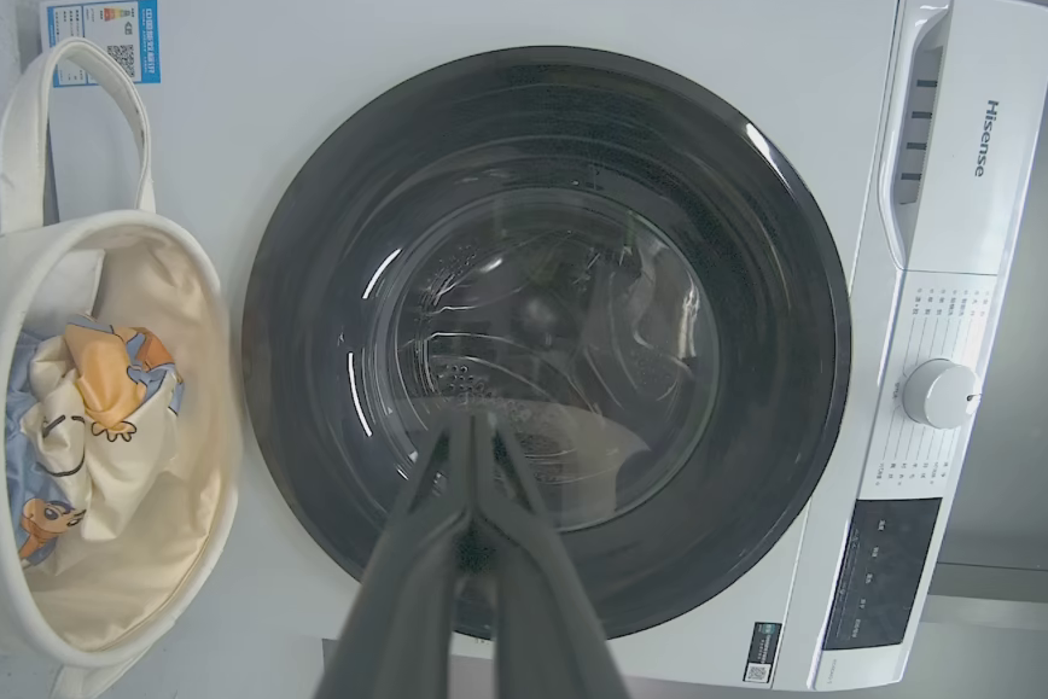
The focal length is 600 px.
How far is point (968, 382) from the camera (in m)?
0.465
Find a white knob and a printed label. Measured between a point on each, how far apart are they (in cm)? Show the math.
White knob: pixel (943, 383), depth ≈ 46.7 cm
Printed label: pixel (117, 24), depth ≈ 49.1 cm
Gap in the image plane ≈ 74.1 cm
Depth gap = 49.1 − 46.7 = 2.4 cm
Total distance = √(gap in the image plane² + depth gap²) = √(74.1² + 2.4²) = 74.1 cm
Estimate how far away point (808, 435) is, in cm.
46.4
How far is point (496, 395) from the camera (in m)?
0.545
